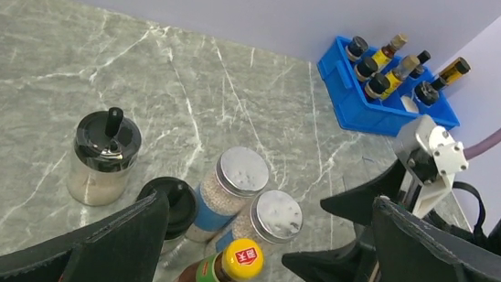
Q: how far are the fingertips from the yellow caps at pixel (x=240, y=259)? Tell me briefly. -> I'd put it at 15 centimetres.
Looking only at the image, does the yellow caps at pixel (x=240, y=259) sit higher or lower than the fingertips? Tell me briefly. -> In the image, the yellow caps at pixel (x=240, y=259) appears lower than the fingertips.
